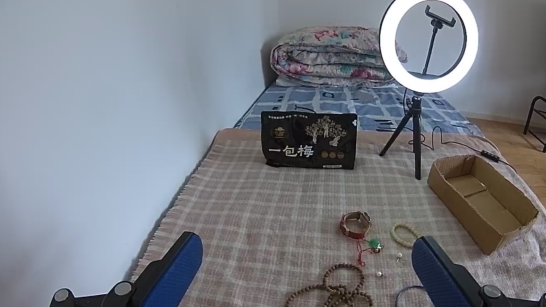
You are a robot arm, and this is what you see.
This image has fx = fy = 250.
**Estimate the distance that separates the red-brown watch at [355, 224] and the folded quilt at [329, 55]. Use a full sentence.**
Between the red-brown watch and the folded quilt, the distance is 1.050 m.

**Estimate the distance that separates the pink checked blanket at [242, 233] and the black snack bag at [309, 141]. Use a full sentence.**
Between the pink checked blanket and the black snack bag, the distance is 0.278 m.

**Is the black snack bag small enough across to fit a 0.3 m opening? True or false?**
True

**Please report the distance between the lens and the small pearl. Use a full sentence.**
The small pearl is at a depth of 0.372 m.

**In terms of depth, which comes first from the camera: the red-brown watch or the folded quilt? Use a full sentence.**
The red-brown watch and the folded quilt differ in depth, and the closer of them is the red-brown watch.

